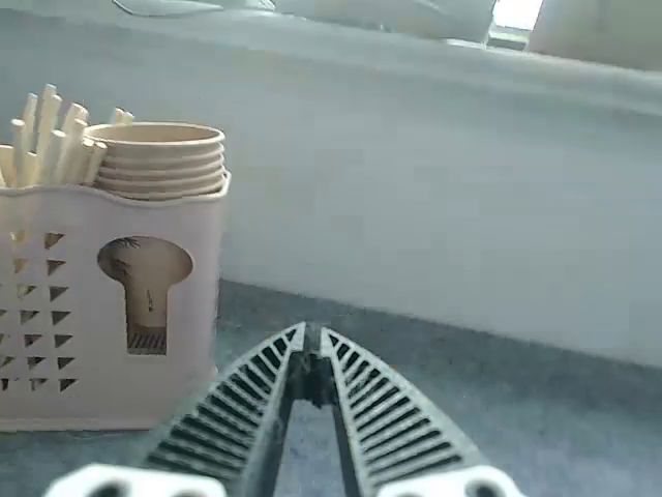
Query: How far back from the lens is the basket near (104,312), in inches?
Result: about 10.4 inches
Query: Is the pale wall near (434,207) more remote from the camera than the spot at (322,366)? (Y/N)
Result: Y
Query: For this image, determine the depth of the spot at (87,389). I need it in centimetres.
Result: about 28.3 centimetres
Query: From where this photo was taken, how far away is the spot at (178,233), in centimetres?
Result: about 24.0 centimetres
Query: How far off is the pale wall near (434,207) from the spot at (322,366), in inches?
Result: about 13.9 inches
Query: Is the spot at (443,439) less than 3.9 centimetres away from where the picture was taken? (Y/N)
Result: N
